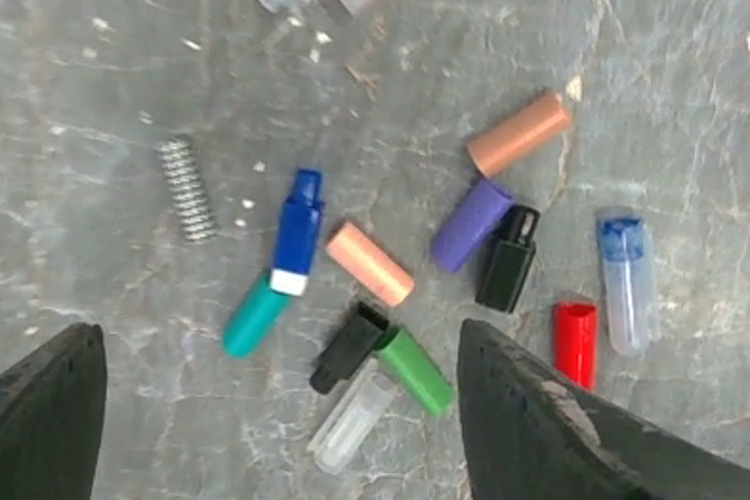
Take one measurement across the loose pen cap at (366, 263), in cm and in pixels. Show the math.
Actual size ≈ 3.3 cm
Edges: (332, 232), (406, 299)
Size in the image = √((406 - 332)² + (299 - 232)²) = 100 px
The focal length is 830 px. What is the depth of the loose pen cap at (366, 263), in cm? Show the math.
Distance = focal length · actual size / size in the image = 830 · 3.3 / 100 = 27.4 cm
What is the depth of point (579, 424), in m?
0.10
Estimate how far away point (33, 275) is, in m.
0.31
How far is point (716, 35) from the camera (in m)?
0.24
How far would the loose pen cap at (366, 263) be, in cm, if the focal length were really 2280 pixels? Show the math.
Distance = focal length · actual size / size in the image = 2280 · 3.3 / 100 = 75.2 cm
